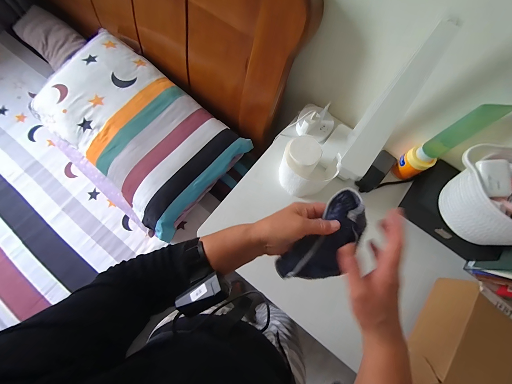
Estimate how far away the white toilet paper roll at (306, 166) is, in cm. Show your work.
Opposite edges: (278, 167), (339, 167)
True span ~ 17.2 cm
Apparent span = 339 - 278 = 61 px
Focal length ~ 230 px
Depth = focal length * true span / apparent span = 230 * 17.2 / 61 = 64.9 cm
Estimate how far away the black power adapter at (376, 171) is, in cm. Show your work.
Opposite edges: (391, 154), (360, 192)
True span ~ 15.0 cm
Apparent span = sqrt((391 - 360)**2 + (192 - 154)**2) = 49 px
Depth = focal length * true span / apparent span = 230 * 15.0 / 49 = 70.4 cm
